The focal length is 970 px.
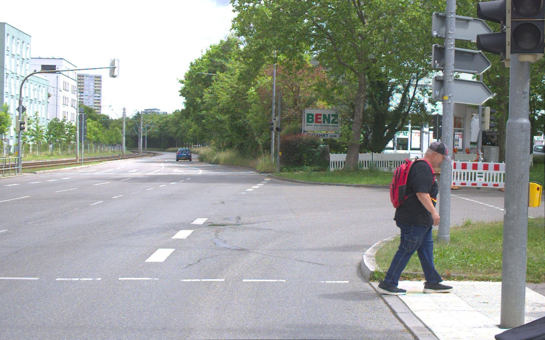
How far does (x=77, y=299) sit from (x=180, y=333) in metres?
2.05

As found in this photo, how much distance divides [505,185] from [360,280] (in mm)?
25961

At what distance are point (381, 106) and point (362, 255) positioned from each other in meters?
40.3

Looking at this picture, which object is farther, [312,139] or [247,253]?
[312,139]

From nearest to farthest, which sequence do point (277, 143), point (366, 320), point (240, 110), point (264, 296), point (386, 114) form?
point (366, 320)
point (264, 296)
point (386, 114)
point (277, 143)
point (240, 110)

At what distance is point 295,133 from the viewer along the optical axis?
55021mm

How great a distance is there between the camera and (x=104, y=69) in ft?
173

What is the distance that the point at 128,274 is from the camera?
11.6 m

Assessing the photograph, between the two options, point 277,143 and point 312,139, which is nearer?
point 312,139

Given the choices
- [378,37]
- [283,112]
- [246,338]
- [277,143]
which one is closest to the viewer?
[246,338]

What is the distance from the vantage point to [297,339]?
789cm

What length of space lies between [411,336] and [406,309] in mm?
1175

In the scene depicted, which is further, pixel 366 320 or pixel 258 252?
pixel 258 252

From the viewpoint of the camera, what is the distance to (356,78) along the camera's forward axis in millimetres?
53837

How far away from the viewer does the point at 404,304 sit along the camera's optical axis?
9.49 m

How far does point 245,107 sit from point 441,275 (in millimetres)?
60264

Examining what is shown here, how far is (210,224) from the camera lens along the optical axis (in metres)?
18.6

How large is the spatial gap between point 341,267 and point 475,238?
3.83m

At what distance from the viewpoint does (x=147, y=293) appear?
1012cm

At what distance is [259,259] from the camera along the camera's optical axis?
13.2 metres

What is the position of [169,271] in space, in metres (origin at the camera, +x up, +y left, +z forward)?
(-1.27, 1.23, 11.86)

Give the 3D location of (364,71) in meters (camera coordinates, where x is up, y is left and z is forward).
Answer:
(4.50, -4.48, 46.52)

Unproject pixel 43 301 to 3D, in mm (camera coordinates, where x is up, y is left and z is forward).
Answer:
(-1332, 2258, 9670)
